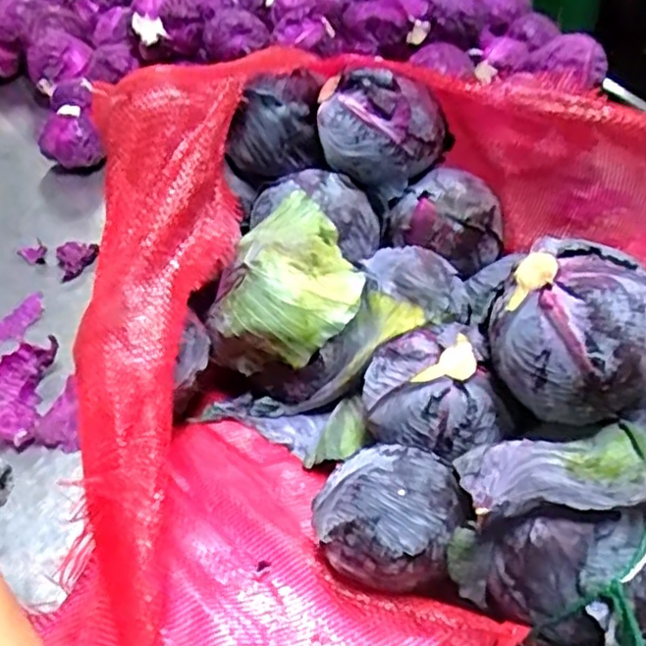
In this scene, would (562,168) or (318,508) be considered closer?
(318,508)

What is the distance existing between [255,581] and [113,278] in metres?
0.302

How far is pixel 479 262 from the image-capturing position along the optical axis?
0.752 meters

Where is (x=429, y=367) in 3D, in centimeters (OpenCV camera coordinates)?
(8.9, 3.7, 56.7)

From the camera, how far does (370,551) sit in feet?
1.639

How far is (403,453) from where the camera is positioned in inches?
20.92

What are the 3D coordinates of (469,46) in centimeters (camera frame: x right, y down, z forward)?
(24.0, -45.2, 111.0)

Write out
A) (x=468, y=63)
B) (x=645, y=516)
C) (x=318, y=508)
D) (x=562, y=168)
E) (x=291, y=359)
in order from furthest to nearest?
(x=468, y=63) → (x=562, y=168) → (x=291, y=359) → (x=318, y=508) → (x=645, y=516)

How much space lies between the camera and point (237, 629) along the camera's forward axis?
51.0 centimetres

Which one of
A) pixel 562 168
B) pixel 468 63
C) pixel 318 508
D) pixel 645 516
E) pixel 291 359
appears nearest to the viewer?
pixel 645 516

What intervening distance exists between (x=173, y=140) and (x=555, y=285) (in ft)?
1.340

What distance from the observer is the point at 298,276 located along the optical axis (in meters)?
0.640

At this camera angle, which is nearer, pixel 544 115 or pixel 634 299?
pixel 634 299

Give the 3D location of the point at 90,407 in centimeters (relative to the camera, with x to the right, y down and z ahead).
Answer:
(-19.8, 7.2, 57.9)

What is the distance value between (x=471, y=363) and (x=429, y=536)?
148 millimetres

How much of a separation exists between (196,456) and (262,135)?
1.189 ft

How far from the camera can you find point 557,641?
1.542 ft

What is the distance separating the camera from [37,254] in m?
0.880

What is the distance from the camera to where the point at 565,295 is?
49.3 centimetres

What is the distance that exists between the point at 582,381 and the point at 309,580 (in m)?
0.266

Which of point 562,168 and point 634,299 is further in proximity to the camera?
point 562,168

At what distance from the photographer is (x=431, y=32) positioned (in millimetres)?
1110

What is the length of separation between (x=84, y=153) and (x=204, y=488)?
1.972ft
